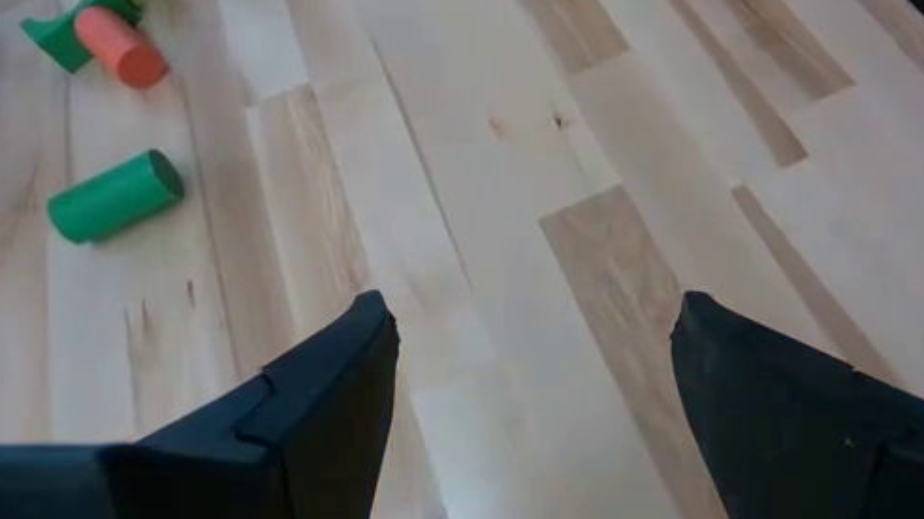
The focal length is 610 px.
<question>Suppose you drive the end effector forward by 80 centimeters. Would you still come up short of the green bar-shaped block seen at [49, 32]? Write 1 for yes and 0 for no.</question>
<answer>0</answer>
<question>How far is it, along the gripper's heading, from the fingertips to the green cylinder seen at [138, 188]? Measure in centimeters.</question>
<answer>21.4 centimeters.</answer>
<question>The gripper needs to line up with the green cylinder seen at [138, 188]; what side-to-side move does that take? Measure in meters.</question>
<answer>Left: 0.192 meters.</answer>
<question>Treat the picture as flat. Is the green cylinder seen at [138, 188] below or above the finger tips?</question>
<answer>Above.</answer>
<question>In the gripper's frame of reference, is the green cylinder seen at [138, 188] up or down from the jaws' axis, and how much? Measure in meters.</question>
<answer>Down: 0.040 meters.</answer>
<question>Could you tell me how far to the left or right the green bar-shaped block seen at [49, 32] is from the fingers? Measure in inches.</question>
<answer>Left: 11.2 inches.</answer>
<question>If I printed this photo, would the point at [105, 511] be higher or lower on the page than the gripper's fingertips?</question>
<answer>Lower.</answer>
